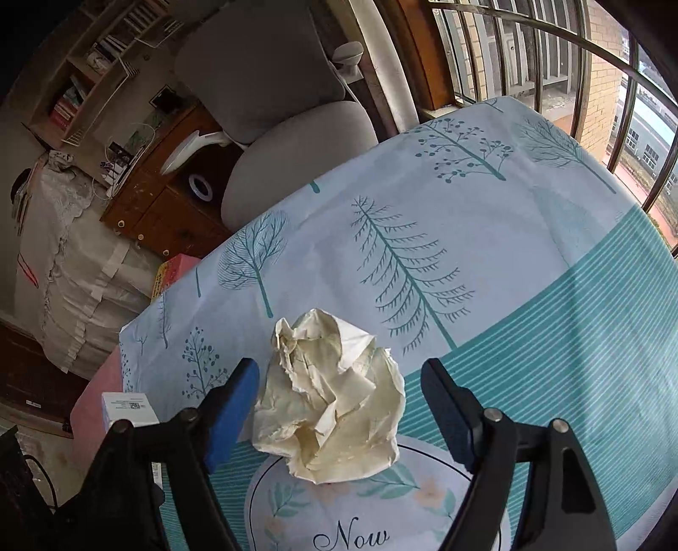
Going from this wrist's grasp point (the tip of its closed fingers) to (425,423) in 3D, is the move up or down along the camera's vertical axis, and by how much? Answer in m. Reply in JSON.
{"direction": "down", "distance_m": 0.042}

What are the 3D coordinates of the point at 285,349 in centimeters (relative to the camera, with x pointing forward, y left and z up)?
(11.8, 2.5, -2.7)

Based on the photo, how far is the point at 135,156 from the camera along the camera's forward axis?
73.9 cm

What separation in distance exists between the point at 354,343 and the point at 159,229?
1.24m

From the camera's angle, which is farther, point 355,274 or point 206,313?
point 206,313

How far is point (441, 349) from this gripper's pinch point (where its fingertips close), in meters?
0.06

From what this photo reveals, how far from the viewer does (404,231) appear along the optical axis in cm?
18.9

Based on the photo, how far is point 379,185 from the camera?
215mm

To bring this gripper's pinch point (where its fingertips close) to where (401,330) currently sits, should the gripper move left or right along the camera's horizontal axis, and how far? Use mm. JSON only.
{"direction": "right", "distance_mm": 39}

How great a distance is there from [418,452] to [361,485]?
0.04m

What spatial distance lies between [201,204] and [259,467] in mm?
1152

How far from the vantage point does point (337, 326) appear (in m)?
0.11

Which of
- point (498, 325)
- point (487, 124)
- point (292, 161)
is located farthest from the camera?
point (292, 161)

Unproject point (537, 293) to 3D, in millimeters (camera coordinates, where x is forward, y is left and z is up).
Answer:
(132, -127, -1)

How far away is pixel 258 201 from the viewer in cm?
62.4

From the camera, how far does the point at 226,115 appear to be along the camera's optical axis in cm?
65.4

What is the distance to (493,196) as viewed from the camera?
6.56 inches

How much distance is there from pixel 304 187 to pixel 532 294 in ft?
0.75

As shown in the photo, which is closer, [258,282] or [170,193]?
[258,282]

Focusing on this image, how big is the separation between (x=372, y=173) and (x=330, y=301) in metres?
0.13

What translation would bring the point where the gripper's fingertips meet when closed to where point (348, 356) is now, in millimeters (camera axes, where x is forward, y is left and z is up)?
(-26, -3, 10)

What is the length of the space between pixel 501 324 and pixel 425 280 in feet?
0.19

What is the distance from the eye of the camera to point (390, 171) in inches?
8.50

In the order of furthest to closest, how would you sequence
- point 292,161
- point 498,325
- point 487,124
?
point 292,161, point 487,124, point 498,325

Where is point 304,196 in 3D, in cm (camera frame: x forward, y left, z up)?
(24.7, 3.5, 9.5)

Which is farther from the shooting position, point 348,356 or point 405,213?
point 405,213

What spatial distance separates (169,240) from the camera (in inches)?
40.91
